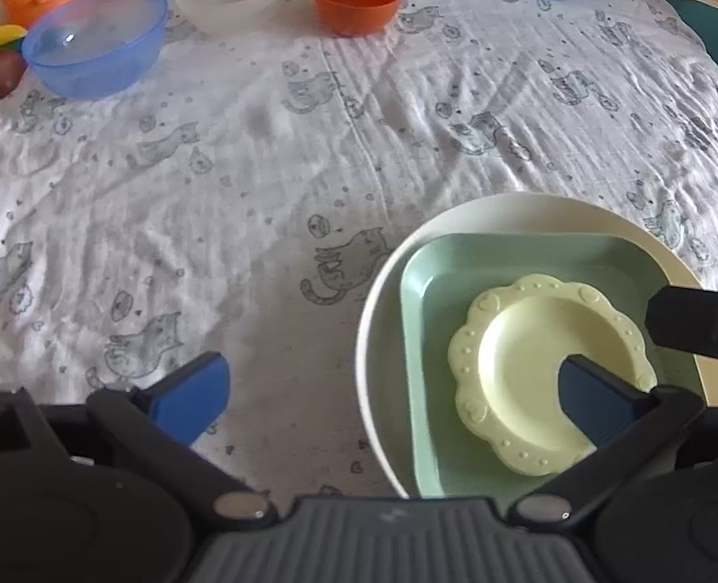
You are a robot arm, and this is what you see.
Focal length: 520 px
Input: Estimate the camera's range to pixel x=364, y=249. Measure in cm. Number only.
Output: 25.3
Input: what is distance of pixel x=418, y=485 to the camera
Measure in cm. Number only.
Output: 18.0
Input: Estimate the distance from the camera to pixel x=516, y=443. Measure in cm. Number only.
Output: 19.4
Input: Is pixel x=369, y=59 more in the foreground than pixel x=314, y=318? Reply YES or NO.
Output: NO.
Input: Give the depth of pixel x=631, y=305 relative to the camera. Measure in cm. Number only.
Output: 23.2
Input: Looking at this photo, what's the depth of pixel x=627, y=371 (cm)? Number only.
Output: 21.3
